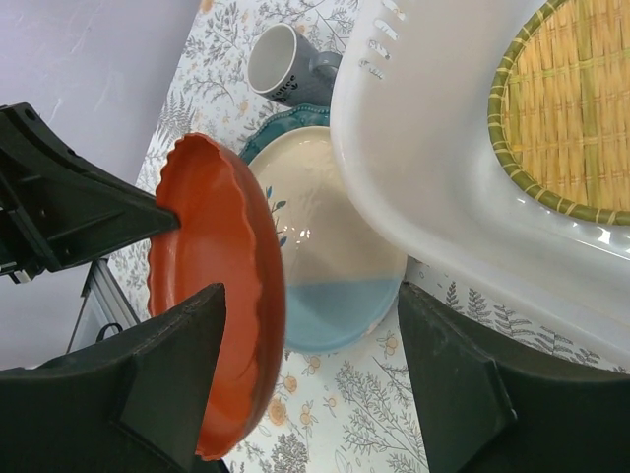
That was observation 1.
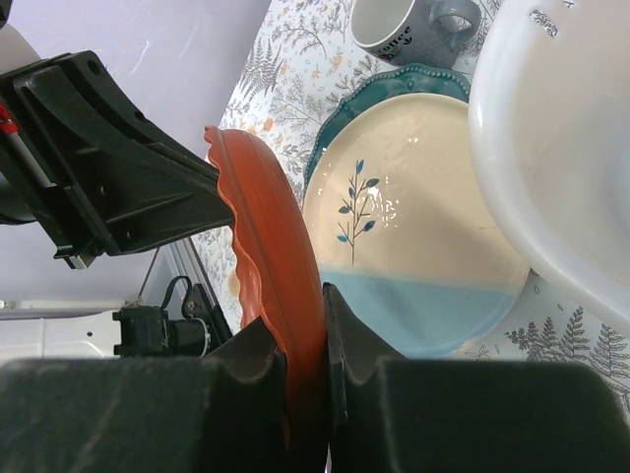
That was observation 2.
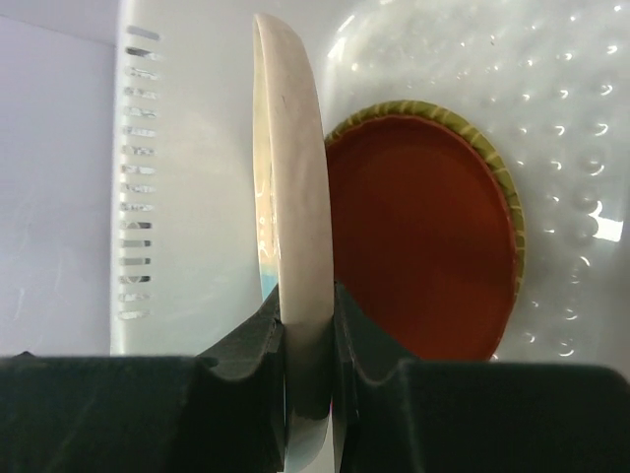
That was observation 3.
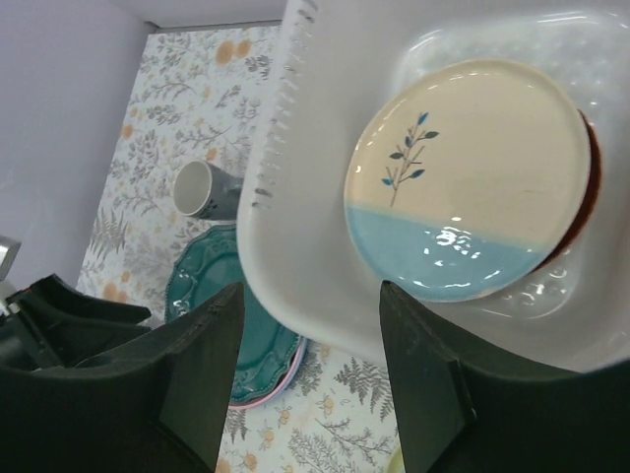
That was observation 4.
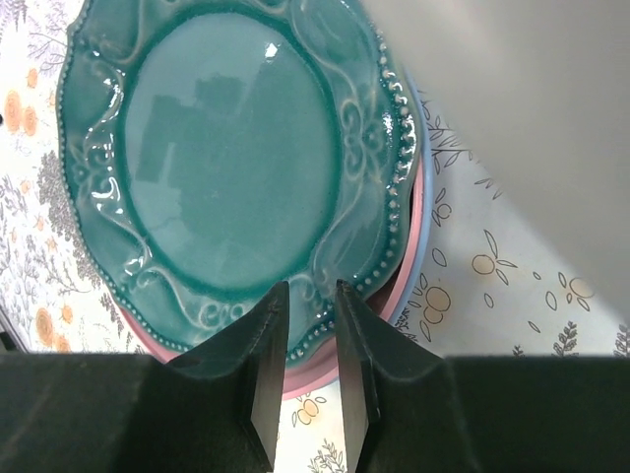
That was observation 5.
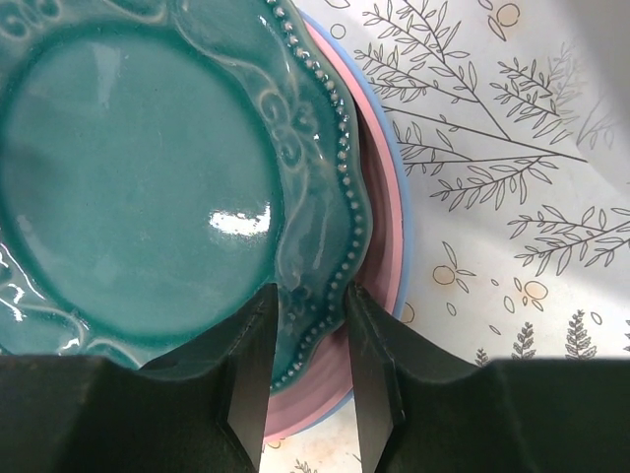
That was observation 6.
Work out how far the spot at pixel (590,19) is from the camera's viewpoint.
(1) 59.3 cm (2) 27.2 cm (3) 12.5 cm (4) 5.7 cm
3
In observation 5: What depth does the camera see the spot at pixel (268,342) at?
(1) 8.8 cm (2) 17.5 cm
1
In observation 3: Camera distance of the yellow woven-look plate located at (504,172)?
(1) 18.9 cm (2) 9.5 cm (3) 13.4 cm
1
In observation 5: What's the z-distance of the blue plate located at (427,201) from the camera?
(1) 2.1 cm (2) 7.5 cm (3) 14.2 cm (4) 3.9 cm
3
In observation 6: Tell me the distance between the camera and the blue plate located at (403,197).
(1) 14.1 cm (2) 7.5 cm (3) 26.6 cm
1
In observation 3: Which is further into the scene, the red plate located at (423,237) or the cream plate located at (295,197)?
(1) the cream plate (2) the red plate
2
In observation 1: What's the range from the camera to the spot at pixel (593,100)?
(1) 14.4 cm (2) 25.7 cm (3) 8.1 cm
2
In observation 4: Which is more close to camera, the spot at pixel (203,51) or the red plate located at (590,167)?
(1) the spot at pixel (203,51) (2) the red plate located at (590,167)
2
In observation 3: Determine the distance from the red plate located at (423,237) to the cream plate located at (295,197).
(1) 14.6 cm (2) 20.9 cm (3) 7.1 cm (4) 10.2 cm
1
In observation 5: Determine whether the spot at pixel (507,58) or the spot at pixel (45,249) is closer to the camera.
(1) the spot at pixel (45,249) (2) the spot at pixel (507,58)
2
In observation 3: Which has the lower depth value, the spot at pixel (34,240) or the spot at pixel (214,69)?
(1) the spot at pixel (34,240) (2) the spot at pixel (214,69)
2
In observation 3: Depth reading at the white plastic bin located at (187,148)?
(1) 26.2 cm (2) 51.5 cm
1
